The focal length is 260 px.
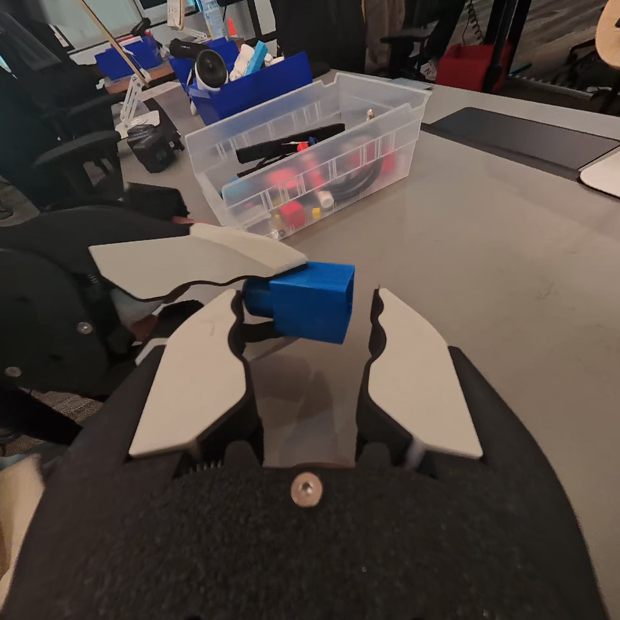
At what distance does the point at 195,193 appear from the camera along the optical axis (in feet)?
1.673

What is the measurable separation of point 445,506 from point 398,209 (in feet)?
1.211

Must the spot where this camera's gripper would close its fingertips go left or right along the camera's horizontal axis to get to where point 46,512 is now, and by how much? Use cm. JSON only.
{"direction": "left", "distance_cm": 4.9}

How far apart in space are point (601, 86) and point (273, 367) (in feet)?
9.586

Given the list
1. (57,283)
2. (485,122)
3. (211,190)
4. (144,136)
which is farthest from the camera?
(144,136)

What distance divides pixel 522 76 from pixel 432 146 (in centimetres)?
281.8

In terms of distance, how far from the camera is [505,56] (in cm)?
181.7

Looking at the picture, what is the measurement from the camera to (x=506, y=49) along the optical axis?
70.49 inches

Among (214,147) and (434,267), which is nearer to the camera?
(434,267)

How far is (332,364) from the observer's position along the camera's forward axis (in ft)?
0.797

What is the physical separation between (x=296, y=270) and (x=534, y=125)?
53.7cm

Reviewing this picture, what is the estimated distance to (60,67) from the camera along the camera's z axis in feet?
4.371

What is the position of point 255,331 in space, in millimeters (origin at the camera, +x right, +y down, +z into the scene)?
(-30, 12, 145)

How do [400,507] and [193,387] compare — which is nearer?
[400,507]

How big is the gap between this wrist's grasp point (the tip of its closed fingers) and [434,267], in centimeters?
20.2

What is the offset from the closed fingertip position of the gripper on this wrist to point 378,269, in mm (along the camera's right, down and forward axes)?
(80, -37, 157)

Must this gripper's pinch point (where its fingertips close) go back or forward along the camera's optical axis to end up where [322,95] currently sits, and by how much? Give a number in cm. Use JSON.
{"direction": "forward", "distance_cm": 30.1}

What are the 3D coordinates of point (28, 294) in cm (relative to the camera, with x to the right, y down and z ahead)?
(-11.7, -0.7, 10.8)

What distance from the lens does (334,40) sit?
47.58 inches

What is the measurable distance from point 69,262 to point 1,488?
0.321 meters

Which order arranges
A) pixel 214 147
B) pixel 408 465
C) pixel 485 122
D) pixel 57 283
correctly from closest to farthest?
pixel 408 465 < pixel 57 283 < pixel 214 147 < pixel 485 122

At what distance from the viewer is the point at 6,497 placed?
9.86 inches

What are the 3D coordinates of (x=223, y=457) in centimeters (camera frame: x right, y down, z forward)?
(-2.3, 3.9, 6.9)

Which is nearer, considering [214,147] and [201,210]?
[214,147]

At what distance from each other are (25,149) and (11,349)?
1175mm

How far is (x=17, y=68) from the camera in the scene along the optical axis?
48.83 inches

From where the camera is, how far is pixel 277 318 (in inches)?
5.30
